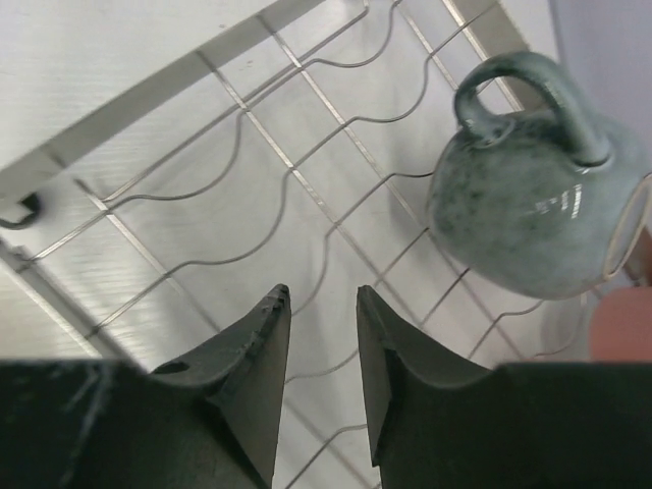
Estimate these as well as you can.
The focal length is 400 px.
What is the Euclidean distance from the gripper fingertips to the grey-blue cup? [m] Around 0.101 m to the grey-blue cup.
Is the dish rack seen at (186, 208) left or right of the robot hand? Looks like left.
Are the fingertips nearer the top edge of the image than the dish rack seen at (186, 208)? No.
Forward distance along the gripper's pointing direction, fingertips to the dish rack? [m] That'd be 0.083 m.
